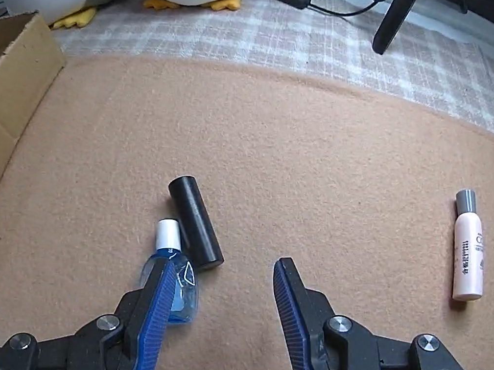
Q1. If the photo is cropped starting at the lower edge, would the black cylinder at column 195, row 223 be removed before the small blue bottle at column 183, row 295?
A1. no

Q2. Starting at the pink bottle at column 468, row 245 in the picture, which horizontal direction leads away from the black cylinder at column 195, row 223, right or left?
A2. right

Q3. With x increasing toward the image's left edge, which of the pink bottle at column 468, row 245 or the small blue bottle at column 183, row 295 has the smaller x?
A3. the pink bottle

Q4. If your eyes travel down the frame, which of the small blue bottle at column 183, row 295 or the black cylinder at column 195, row 223 is the final one they meet?
A4. the small blue bottle

